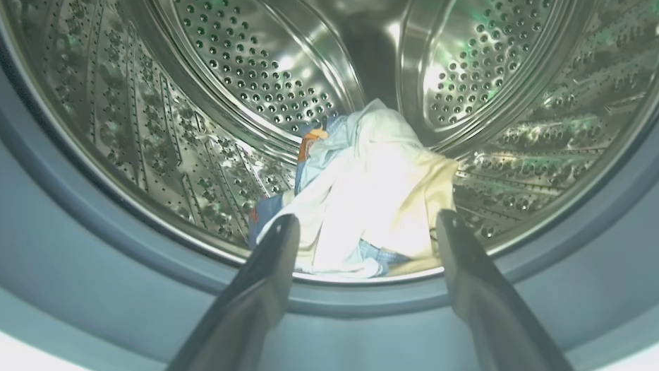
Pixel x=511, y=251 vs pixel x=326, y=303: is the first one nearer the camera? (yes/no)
yes

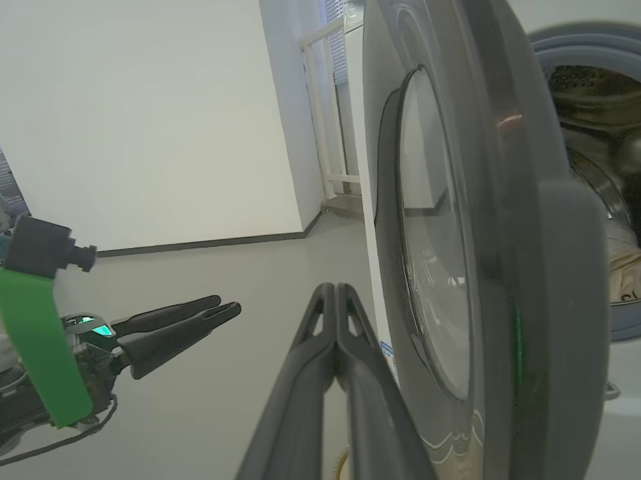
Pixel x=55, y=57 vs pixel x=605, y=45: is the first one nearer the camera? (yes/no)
no

